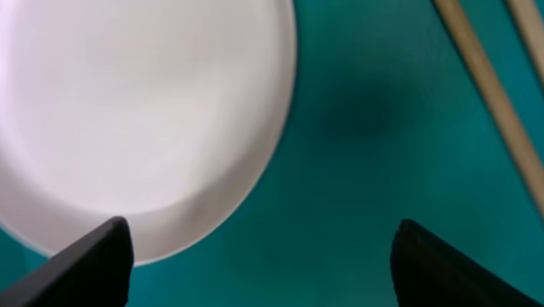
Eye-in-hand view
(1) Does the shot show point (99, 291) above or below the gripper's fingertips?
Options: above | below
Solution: below
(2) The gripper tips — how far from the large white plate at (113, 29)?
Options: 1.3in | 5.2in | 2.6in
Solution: 5.2in
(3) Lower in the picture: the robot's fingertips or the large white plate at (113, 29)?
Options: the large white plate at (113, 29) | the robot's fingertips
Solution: the robot's fingertips
